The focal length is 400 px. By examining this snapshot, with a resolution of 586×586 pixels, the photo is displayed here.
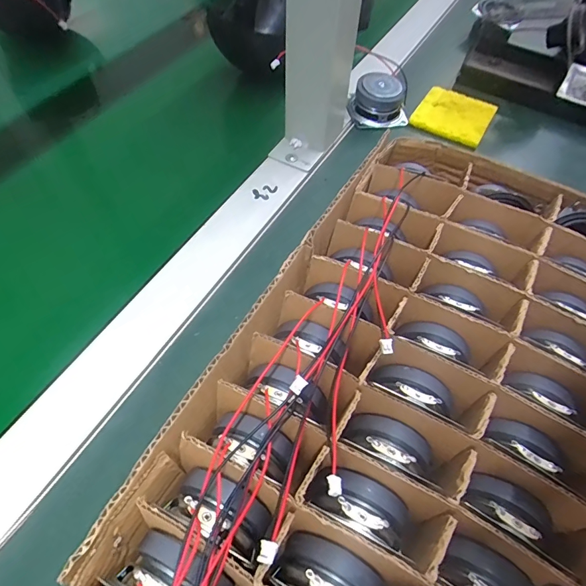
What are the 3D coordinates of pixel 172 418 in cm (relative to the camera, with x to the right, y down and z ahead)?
(-5.2, 5.4, 17.2)

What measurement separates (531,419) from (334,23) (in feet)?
0.870

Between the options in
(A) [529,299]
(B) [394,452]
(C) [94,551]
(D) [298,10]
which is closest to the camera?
(C) [94,551]

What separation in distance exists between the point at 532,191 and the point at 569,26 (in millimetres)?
196

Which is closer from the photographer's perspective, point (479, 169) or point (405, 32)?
point (479, 169)

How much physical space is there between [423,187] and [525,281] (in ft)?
0.280

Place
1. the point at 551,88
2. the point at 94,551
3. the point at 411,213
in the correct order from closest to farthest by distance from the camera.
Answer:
the point at 94,551, the point at 411,213, the point at 551,88

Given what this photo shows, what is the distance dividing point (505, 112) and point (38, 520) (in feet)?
1.567

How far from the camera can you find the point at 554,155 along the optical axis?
0.368 meters

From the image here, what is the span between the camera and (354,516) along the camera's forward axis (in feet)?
0.531

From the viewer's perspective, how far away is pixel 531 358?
0.661 ft

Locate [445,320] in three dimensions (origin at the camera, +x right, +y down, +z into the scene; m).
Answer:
(0.081, 0.015, 0.213)

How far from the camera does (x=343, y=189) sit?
247 millimetres

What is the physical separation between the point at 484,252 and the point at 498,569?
161 millimetres

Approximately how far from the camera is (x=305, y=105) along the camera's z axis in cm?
32.5

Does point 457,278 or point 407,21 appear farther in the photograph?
point 407,21

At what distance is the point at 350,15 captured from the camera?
0.908ft

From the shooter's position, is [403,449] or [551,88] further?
[551,88]

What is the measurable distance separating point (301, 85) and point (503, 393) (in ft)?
0.854

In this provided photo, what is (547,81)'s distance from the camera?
0.387m

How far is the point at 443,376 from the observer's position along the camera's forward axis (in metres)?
0.199

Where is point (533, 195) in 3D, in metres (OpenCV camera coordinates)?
(0.167, -0.067, 0.277)

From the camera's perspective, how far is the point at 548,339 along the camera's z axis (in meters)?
0.210
